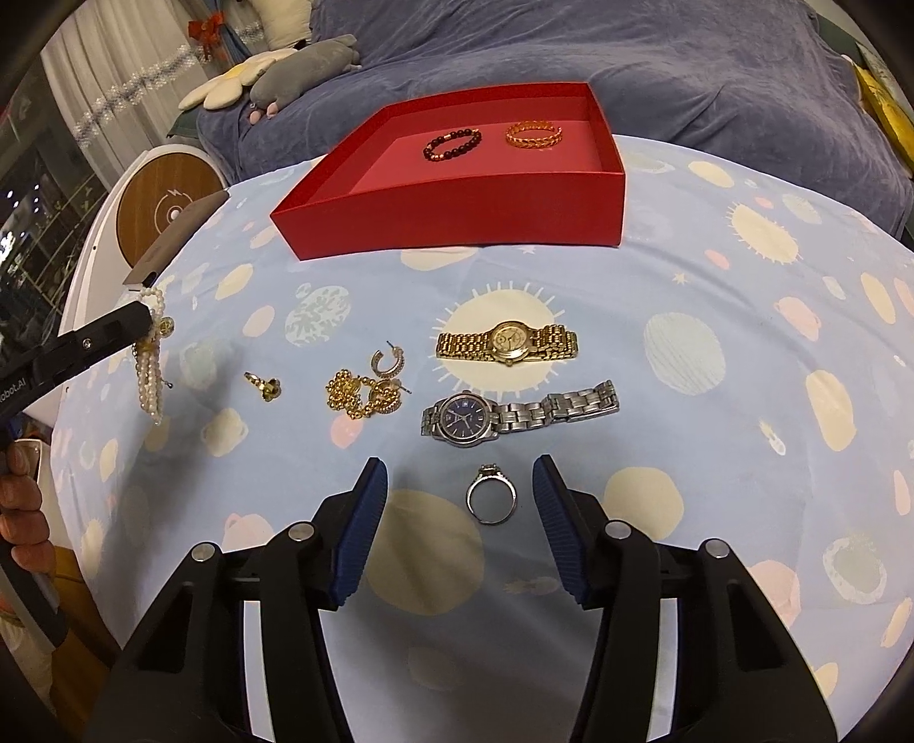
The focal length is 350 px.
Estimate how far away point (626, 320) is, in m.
0.161
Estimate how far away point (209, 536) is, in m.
0.144
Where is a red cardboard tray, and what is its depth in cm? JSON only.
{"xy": [457, 211], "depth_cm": 19.1}
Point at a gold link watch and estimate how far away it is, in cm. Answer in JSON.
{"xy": [508, 342], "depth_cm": 16.8}
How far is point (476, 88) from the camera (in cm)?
29.3
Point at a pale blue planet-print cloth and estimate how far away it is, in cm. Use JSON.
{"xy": [713, 434], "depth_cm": 12.2}
